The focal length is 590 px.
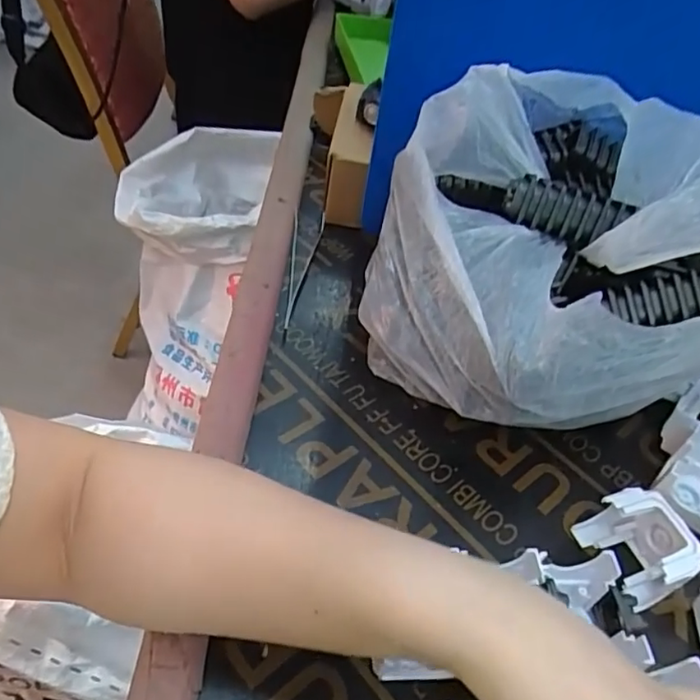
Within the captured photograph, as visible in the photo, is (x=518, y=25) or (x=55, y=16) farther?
(x=55, y=16)

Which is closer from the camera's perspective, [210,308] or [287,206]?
[287,206]

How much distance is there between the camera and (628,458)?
403mm

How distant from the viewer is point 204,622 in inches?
9.96

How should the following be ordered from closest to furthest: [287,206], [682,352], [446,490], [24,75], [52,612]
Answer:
[682,352] → [446,490] → [52,612] → [287,206] → [24,75]

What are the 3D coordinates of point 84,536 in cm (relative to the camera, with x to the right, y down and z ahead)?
(-11.8, 8.3, 25.8)

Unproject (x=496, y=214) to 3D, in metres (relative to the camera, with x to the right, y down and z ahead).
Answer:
(0.090, -0.083, 0.363)

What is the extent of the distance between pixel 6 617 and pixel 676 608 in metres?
0.430

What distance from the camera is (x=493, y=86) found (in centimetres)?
36.3

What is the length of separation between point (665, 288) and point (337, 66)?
2.115ft

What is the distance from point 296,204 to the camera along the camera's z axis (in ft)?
1.779

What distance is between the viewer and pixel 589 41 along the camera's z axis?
2.049 ft

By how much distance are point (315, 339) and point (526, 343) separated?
0.593 ft

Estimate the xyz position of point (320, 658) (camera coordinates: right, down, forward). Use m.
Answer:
(-0.015, 0.154, 0.285)

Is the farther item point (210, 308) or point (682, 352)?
point (210, 308)

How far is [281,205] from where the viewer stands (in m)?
0.532

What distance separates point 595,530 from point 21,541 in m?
0.312

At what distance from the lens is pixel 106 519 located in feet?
0.849

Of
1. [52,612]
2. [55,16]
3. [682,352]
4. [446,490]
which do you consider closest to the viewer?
[682,352]

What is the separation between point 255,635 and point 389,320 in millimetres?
202

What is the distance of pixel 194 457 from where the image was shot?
286 mm

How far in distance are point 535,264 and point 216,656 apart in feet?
0.886

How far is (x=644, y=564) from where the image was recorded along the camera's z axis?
13.29 inches
